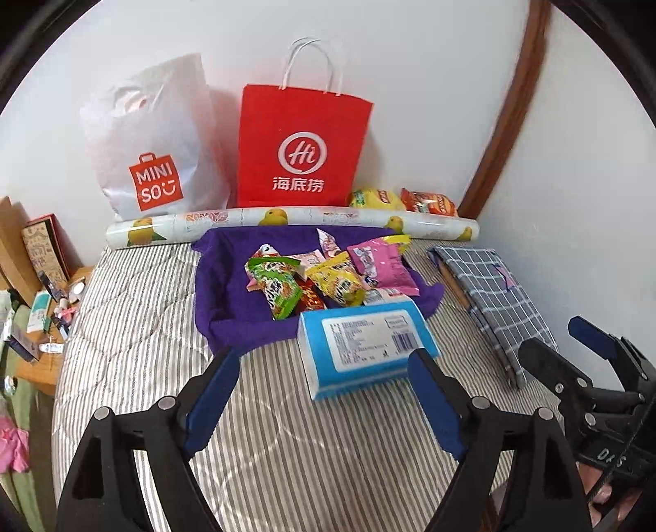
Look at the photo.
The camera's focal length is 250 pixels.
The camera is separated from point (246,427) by 216 mm.
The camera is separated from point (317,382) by 229 mm.
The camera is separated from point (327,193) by 490 mm.
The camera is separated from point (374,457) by 215 mm.
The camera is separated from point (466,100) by 488 mm.
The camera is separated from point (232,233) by 413 mm.
